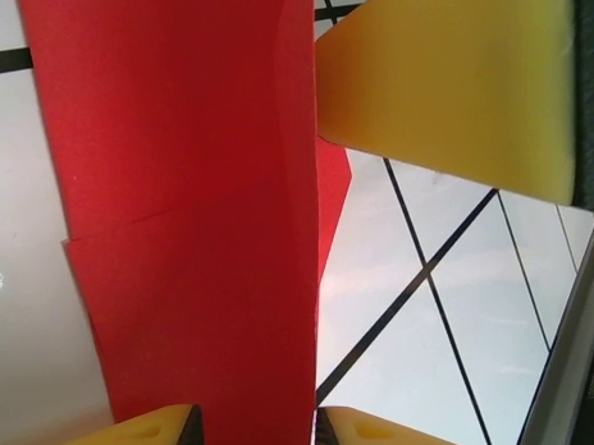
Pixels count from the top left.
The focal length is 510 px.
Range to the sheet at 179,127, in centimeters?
10.9 centimeters.

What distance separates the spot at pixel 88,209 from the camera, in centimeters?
9.5 centimeters.

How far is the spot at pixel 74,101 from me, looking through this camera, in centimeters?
9.7 centimeters.

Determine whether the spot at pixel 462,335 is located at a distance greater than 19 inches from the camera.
Nope.

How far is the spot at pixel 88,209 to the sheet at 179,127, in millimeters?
27 millimeters.

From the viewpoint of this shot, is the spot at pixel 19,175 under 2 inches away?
Nope.

